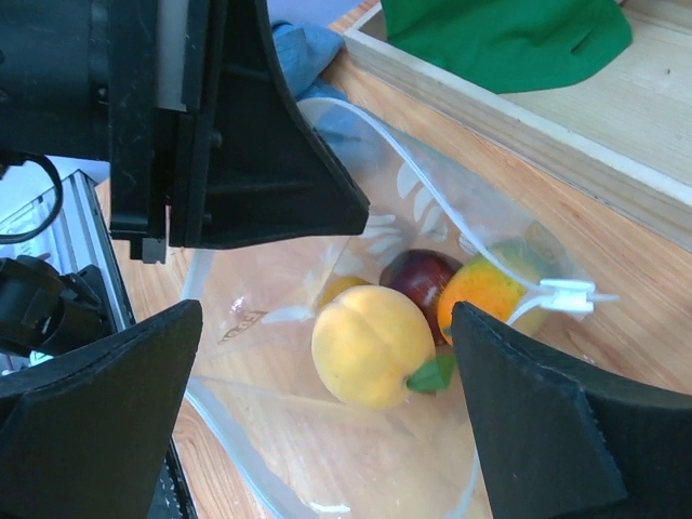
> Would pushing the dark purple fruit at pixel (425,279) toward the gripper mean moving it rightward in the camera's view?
no
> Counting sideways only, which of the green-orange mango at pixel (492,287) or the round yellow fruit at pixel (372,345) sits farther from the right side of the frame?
the round yellow fruit
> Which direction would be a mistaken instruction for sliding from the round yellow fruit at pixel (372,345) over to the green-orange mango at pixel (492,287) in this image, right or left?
left
